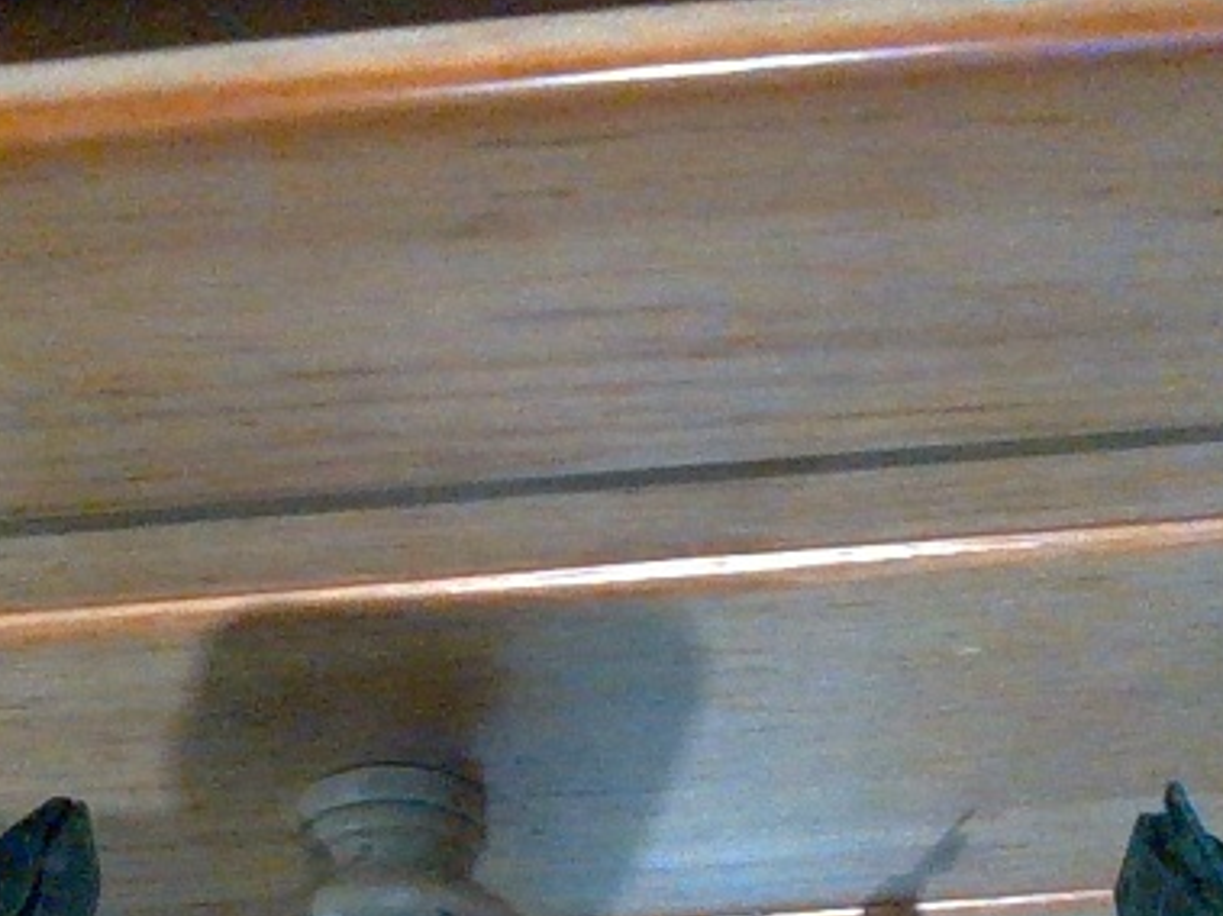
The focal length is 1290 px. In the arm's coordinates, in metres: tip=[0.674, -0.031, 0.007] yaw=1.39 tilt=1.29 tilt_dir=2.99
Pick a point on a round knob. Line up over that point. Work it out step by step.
Round knob: pixel (398, 911)
Where the gripper would land: (602, 857)
Offset right in the image ≈ -0.016 m
Offset up in the image ≈ -0.004 m
Image right, in the arm's axes = (cos(yaw), sin(yaw)) = (cos(1.39), sin(1.39)) = (0.180, 0.984)
Image up, in the arm's axes = (-sin(yaw), cos(yaw)) = (-0.984, 0.180)
Move = offset right * image right + offset up * image up = -0.016 * (0.180, 0.984) + (-0.004) * (-0.984, 0.180) = (0.001, -0.016) m
Goal = tip + move = (0.674, -0.031) + (0.001, -0.016) = (0.675, -0.047) m
Length of the move = sqrt(0.001^2 + (-0.016)^2) = 0.016 m
Lined up before the move (within 0.02 m)? 0.016 < 0.02, so yes
